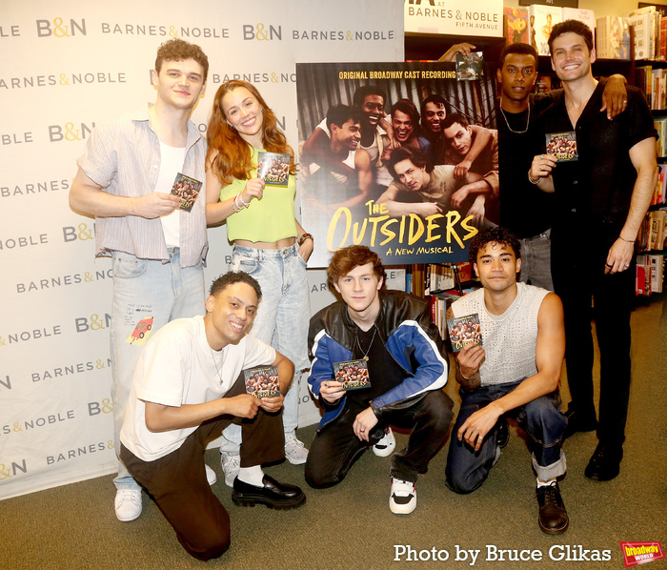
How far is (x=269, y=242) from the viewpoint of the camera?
2.75 metres

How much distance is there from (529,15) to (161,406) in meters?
4.37

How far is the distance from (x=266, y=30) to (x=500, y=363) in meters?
2.11

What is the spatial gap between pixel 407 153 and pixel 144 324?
1.62 metres

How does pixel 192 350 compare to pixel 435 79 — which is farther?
pixel 435 79

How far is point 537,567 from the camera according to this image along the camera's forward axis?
2137 mm

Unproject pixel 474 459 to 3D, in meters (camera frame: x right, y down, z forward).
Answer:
(0.66, 0.81, 2.64)

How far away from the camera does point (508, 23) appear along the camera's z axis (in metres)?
4.57

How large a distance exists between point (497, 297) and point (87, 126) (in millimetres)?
2123

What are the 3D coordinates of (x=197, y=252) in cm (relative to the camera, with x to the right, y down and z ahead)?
(-63, -15, 263)

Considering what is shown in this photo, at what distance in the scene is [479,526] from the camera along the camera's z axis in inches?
94.3

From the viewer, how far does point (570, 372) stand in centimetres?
303

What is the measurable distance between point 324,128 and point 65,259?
1469 mm

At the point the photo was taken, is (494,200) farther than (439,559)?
Yes

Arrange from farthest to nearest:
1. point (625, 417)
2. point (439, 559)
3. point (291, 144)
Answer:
point (291, 144) → point (625, 417) → point (439, 559)

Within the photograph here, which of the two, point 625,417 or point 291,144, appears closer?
point 625,417

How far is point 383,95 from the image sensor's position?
3023 millimetres

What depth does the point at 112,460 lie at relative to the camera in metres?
3.06

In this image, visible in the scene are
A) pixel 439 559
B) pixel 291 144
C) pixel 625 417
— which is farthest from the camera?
pixel 291 144

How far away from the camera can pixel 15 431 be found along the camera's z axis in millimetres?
2826

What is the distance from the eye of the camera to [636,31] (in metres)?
5.45

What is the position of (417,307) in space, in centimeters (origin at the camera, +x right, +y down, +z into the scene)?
(40, 11, 269)

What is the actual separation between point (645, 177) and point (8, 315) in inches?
121
